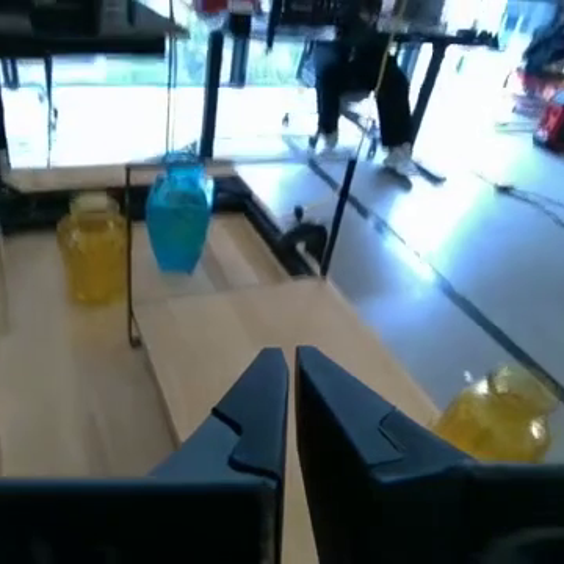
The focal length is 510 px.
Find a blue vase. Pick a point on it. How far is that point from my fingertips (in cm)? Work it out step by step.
Where the fingertips would meet: pixel (292, 369), depth ≈ 10.9 cm
Blue vase: pixel (180, 196), depth ≈ 52.9 cm
Forward = object depth - fingertip depth = 52.9 - 10.9 = 42.0 cm
Right of the fingertips ≈ -7.5 cm
Down from the fingertips ≈ -10.8 cm
Total distance = √(forward² + right² + down²) = √(42.0² + (-7.5)² + (-10.8)²) = 44.0 cm
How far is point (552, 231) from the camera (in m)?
2.739
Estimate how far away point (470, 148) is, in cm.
364.8
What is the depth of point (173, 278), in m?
0.573
